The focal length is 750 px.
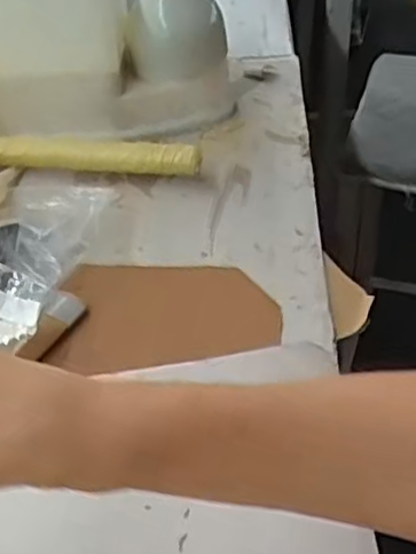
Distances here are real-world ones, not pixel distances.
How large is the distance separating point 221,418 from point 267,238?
0.293 meters

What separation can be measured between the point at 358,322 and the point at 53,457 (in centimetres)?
28.0

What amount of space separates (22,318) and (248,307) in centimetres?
15.1

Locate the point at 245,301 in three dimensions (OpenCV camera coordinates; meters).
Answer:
(0.026, 0.017, 0.514)

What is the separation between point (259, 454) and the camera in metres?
0.287

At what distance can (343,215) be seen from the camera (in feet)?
3.444

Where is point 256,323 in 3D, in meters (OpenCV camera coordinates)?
(0.032, 0.031, 0.501)

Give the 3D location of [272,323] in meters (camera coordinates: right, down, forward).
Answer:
(0.042, 0.031, 0.500)

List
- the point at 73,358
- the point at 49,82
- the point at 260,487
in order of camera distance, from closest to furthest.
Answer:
the point at 260,487 → the point at 73,358 → the point at 49,82

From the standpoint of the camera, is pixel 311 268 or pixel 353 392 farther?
pixel 311 268

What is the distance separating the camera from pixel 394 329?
1484mm

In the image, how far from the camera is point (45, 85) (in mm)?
643

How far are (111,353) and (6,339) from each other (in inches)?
2.81

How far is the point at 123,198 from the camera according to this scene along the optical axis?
2.005ft

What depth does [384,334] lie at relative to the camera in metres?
1.491

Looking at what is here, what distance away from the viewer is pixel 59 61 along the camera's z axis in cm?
62.5

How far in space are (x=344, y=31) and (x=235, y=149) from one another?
0.893 metres

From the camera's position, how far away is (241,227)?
1.874 feet

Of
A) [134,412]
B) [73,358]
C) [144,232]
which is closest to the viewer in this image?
[134,412]

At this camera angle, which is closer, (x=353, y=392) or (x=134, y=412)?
(x=134, y=412)

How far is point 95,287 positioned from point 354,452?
0.270 meters

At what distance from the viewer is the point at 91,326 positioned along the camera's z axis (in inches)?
19.73

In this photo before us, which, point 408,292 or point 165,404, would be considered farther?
point 408,292
